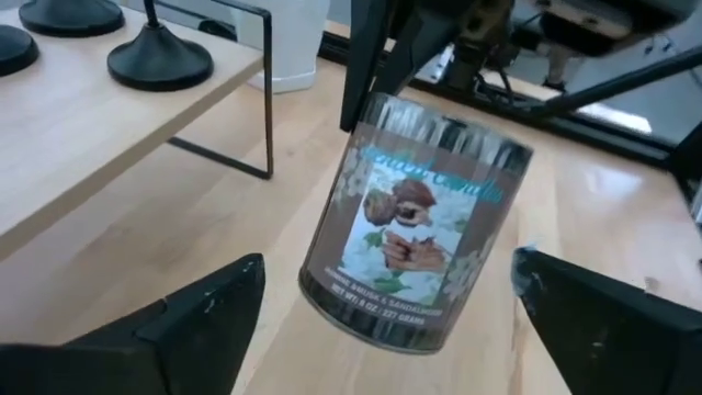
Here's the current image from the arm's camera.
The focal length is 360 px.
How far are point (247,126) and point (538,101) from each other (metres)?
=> 0.482 m
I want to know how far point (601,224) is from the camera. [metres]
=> 0.446 m
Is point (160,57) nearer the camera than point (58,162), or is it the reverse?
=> Point (58,162)
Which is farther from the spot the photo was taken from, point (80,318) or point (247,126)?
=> Point (247,126)
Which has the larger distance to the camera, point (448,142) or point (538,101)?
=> Point (538,101)
